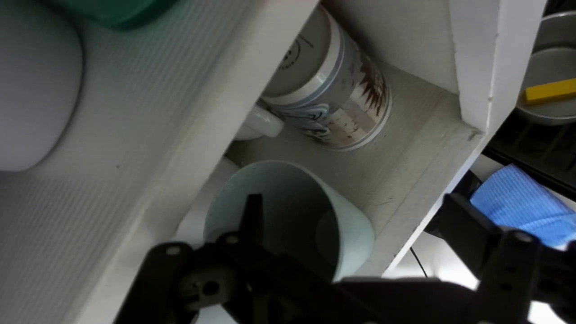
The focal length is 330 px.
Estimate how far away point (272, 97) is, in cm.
21.4
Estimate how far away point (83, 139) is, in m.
0.125
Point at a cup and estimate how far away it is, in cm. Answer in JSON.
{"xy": [326, 91], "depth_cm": 21.5}
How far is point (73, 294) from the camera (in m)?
0.109
